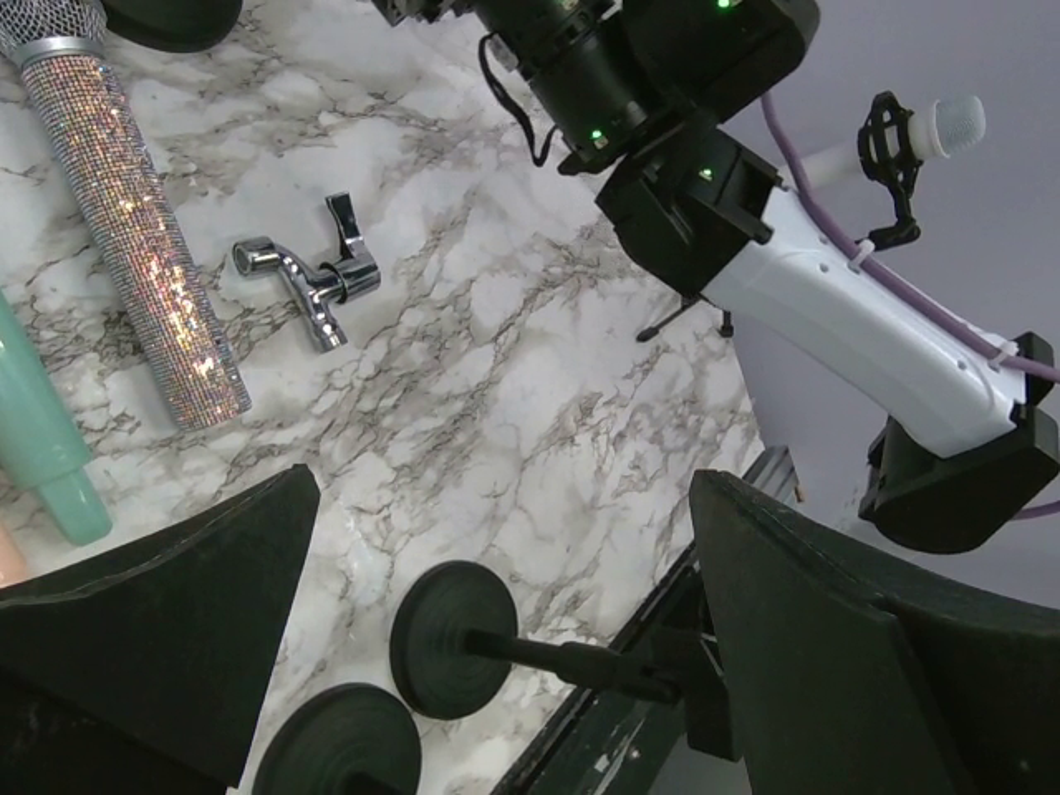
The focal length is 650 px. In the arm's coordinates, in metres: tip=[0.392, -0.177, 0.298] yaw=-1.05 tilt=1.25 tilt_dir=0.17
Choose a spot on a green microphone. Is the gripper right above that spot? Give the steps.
Green microphone: pixel (45, 454)
Going straight down, the gripper lands at: (142, 525)
Offset right in the picture: about -0.051 m
Offset up in the picture: about 0.028 m
Picture right, in the arm's axes = (cos(yaw), sin(yaw)) = (cos(-1.05), sin(-1.05)) = (0.498, -0.867)
Picture up, in the arm's axes = (-sin(yaw), cos(yaw)) = (0.867, 0.498)
Move = offset right * picture right + offset up * picture up = -0.051 * (0.498, -0.867) + 0.028 * (0.867, 0.498) = (-0.001, 0.058) m
New position = tip + move = (0.392, -0.177) + (-0.001, 0.058) = (0.391, -0.119) m
Distance to move = sqrt((-0.001)^2 + 0.058^2) = 0.058 m
Lined up (within 0.02 m)? 0.058 >= 0.02, so no
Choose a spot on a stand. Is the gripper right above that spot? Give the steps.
Stand: pixel (454, 645)
Going straight down, the gripper lands at: (142, 525)
Offset right in the picture: about 0.203 m
Offset up in the picture: about -0.076 m
Picture right, in the arm's axes = (cos(yaw), sin(yaw)) = (cos(-1.05), sin(-1.05)) = (0.498, -0.867)
Picture up, in the arm's axes = (-sin(yaw), cos(yaw)) = (0.867, 0.498)
Move = offset right * picture right + offset up * picture up = 0.203 * (0.498, -0.867) + (-0.076) * (0.867, 0.498) = (0.035, -0.214) m
New position = tip + move = (0.392, -0.177) + (0.035, -0.214) = (0.427, -0.391) m
Distance to move = sqrt(0.035^2 + (-0.214)^2) = 0.217 m
Lined up (within 0.02 m)? 0.217 >= 0.02, so no
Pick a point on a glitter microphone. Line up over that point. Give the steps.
Glitter microphone: pixel (53, 37)
Going straight down, the gripper lands at: (142, 525)
Offset right in the picture: about -0.078 m
Offset up in the picture: about 0.218 m
Picture right, in the arm's axes = (cos(yaw), sin(yaw)) = (cos(-1.05), sin(-1.05)) = (0.498, -0.867)
Picture up, in the arm's axes = (-sin(yaw), cos(yaw)) = (0.867, 0.498)
Move = offset right * picture right + offset up * picture up = -0.078 * (0.498, -0.867) + 0.218 * (0.867, 0.498) = (0.150, 0.176) m
New position = tip + move = (0.392, -0.177) + (0.150, 0.176) = (0.542, -0.001) m
Distance to move = sqrt(0.150^2 + 0.176^2) = 0.231 m
Lined up before the move (within 0.02 m)? 0.231 >= 0.02, so no
